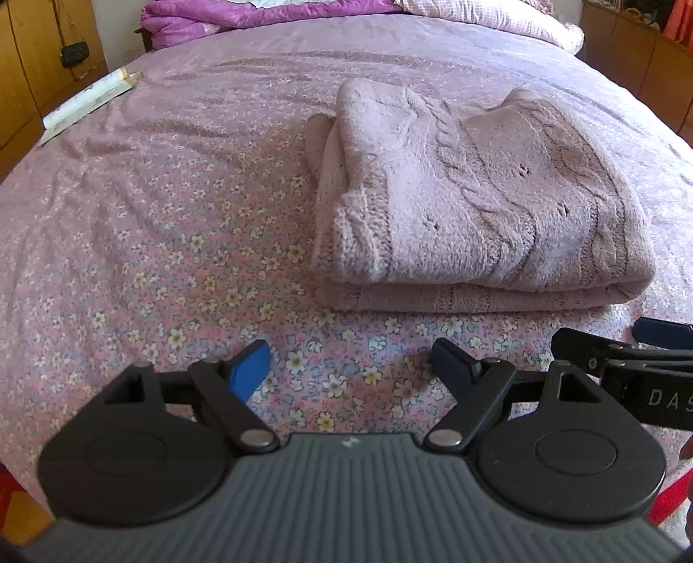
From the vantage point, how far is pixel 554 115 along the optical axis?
7.45 inches

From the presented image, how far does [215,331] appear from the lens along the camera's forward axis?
164 mm

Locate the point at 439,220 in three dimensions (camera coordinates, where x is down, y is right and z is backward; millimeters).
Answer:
(-21, 40, -140)

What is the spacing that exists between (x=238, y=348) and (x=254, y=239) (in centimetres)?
7.6

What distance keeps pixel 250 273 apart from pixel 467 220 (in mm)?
126

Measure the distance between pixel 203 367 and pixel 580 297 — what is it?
7.97 inches

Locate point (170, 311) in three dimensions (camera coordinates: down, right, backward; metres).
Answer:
(0.027, -0.107, -0.168)

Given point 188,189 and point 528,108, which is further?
point 188,189

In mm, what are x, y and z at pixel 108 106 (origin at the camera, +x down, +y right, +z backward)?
(-320, -486, -446)

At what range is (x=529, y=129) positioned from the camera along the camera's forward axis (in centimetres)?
18.8

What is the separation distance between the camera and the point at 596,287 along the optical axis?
6.20 inches

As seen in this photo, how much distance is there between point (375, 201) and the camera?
0.124 m

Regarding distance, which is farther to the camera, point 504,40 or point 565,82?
point 504,40

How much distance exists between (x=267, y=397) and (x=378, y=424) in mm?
55

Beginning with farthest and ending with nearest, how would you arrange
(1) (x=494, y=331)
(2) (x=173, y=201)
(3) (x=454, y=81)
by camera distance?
(3) (x=454, y=81), (2) (x=173, y=201), (1) (x=494, y=331)

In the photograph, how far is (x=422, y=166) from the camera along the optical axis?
0.582ft

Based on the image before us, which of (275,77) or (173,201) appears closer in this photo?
(173,201)

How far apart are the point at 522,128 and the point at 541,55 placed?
86.7 cm

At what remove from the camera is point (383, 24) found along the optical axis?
729 mm

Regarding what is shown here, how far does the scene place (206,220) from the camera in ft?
0.705

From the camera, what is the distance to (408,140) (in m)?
0.191

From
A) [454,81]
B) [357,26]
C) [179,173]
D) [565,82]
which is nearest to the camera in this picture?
[179,173]

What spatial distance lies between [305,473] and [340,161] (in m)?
0.154
